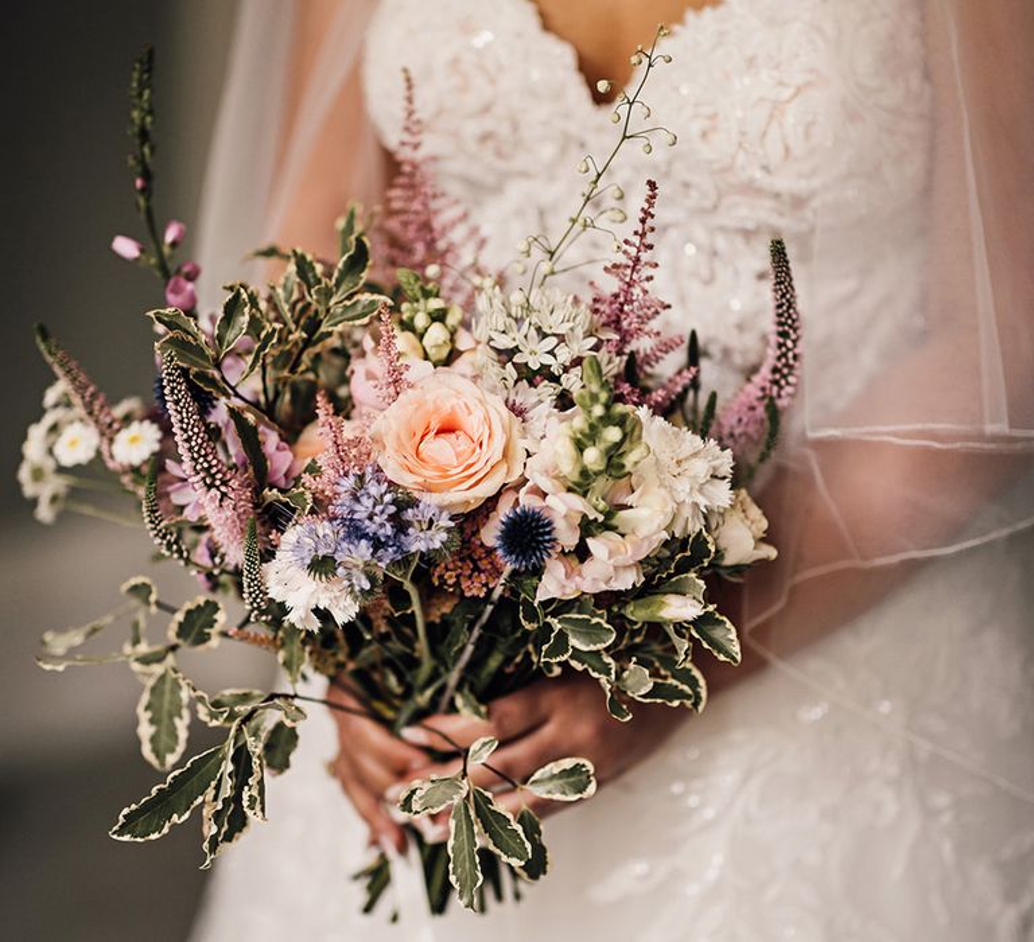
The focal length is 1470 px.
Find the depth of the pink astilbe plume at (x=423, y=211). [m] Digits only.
0.781
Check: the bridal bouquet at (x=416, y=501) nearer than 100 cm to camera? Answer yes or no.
yes
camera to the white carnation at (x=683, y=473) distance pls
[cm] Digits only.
65.3
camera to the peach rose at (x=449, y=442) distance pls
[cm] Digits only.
64.0
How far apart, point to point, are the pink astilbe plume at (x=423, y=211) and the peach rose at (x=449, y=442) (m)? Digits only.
0.190
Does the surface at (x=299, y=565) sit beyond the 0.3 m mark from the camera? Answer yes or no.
yes
